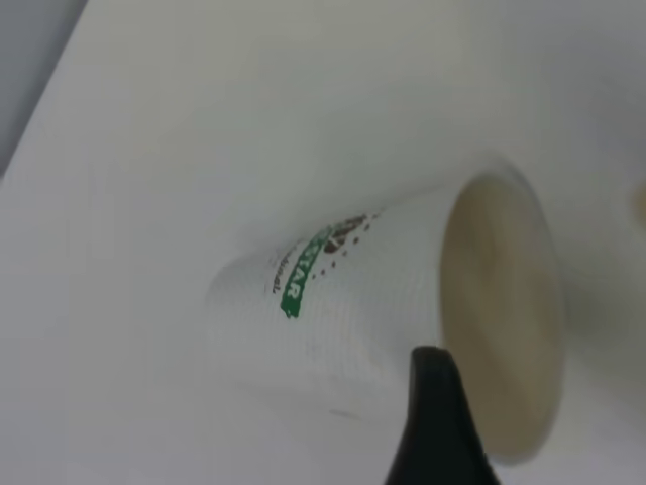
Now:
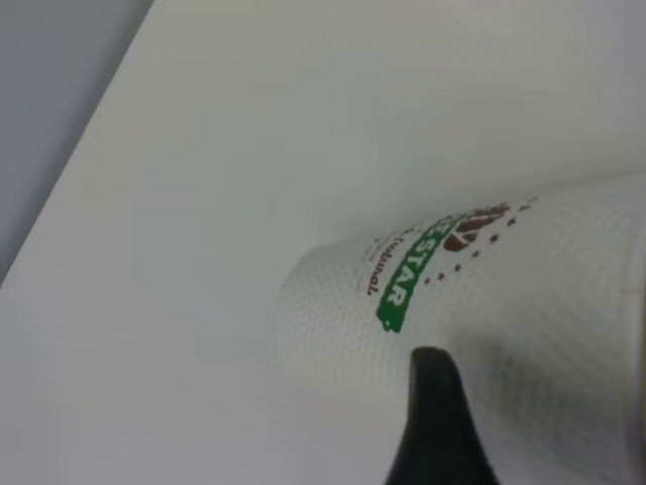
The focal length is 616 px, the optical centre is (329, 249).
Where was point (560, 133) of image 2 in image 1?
[411, 160]
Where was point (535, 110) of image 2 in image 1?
[391, 144]
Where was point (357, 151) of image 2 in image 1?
[258, 182]
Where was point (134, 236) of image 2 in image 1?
[61, 274]
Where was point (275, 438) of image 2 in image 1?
[210, 435]
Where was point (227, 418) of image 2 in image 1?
[166, 426]
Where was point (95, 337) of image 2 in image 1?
[29, 372]
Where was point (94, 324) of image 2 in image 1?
[27, 360]
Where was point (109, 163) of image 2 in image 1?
[29, 208]
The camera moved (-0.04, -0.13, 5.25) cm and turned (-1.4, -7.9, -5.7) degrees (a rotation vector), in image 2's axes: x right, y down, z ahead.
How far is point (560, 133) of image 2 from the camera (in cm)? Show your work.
Same point in image 1: (411, 160)
Lens distortion: small
Without the rotation = (411, 160) rotated by (1.4, 7.9, 5.7) degrees = (510, 155)
Disparity in x = 510 - 560 = -50 px
Pixels from centre = 510 - 329 = 181 px
Depth = (focal length * move right - pixels from centre * move ahead) / disparity = (616 * (-0.04) - 181 * 5.25) / (-50) = (-24.64 - 950.25) / (-50) = -974.89 / (-50) = 19.5 cm
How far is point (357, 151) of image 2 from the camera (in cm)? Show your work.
Same point in image 1: (258, 182)
Lens distortion: small
Without the rotation = (258, 182) rotated by (1.4, 7.9, 5.7) degrees = (351, 165)
Disparity in y = 165 - 151 = 14 px
Pixels from centre = 165 - 249 = -84 px
Depth = (focal length * move down - pixels from centre * move ahead) / disparity = (616 * (-0.13) - (-84) * 5.25) / 14 = (-80.08 - (-441)) / 14 = 360.92 / 14 = 25.8 cm
